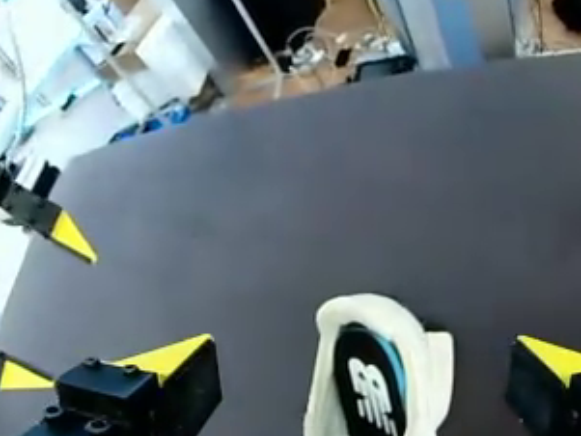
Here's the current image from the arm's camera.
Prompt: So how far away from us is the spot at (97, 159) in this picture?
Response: Depth: 84.2 centimeters.

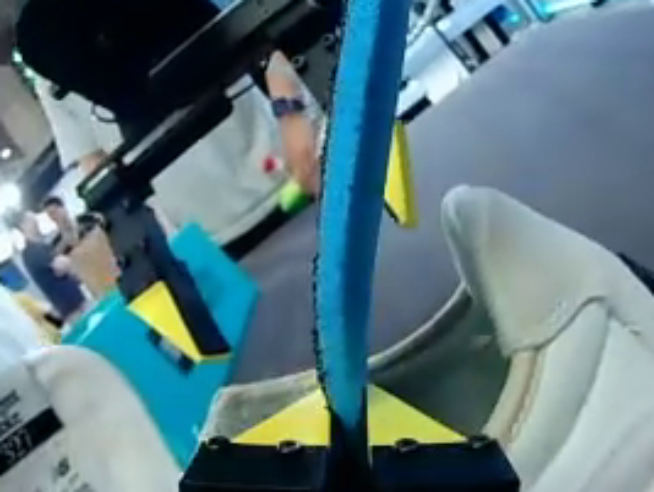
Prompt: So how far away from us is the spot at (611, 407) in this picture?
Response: Depth: 10.4 centimeters.

